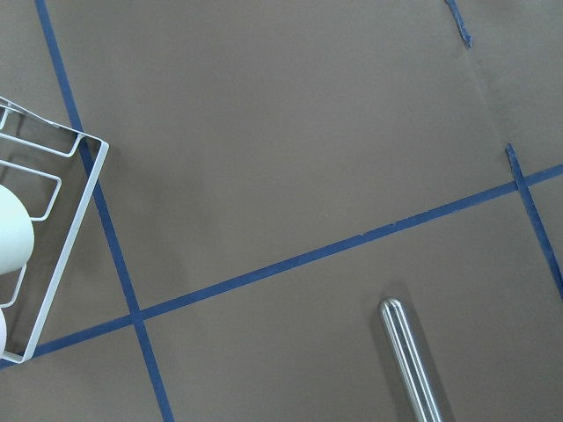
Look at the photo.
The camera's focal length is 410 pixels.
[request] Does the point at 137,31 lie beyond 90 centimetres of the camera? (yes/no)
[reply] No.
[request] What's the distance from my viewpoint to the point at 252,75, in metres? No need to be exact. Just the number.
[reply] 0.41
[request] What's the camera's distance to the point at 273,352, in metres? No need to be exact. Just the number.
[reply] 0.39
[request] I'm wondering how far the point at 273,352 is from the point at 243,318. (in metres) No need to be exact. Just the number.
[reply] 0.04
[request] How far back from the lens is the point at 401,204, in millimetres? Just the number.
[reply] 404
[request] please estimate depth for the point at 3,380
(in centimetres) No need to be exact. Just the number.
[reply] 39
